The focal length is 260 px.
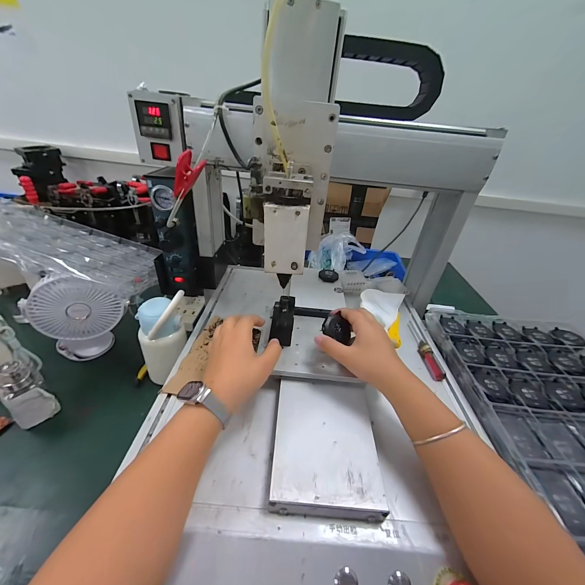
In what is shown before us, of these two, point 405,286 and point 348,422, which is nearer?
point 348,422

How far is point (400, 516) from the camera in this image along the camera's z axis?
27.6 cm

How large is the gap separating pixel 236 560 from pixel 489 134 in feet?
2.074

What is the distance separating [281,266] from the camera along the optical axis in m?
0.357

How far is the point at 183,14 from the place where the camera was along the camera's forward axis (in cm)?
120.1

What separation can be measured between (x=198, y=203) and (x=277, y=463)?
0.440m

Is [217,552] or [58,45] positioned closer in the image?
[217,552]

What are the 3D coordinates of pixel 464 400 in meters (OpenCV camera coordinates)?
(0.263, 0.165, 0.402)

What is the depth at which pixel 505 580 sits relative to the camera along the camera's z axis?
217mm

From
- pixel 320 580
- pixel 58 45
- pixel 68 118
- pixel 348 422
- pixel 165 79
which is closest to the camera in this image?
pixel 320 580

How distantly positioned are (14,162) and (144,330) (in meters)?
1.267

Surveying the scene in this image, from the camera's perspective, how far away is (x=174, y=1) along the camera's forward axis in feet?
3.817

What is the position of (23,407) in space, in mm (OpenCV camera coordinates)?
(-429, 183, 420)

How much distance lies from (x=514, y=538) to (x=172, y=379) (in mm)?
402

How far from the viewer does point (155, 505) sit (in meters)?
0.227

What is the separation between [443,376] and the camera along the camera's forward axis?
1.421 feet

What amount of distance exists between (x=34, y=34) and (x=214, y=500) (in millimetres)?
1628

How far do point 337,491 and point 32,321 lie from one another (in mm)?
589

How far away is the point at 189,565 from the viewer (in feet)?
0.779

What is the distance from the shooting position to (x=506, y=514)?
0.228 metres

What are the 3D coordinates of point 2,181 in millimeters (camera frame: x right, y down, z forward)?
(-1218, -464, 1105)

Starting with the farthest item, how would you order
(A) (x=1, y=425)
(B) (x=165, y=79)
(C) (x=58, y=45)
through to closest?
(B) (x=165, y=79)
(C) (x=58, y=45)
(A) (x=1, y=425)

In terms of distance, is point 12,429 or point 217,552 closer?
point 217,552
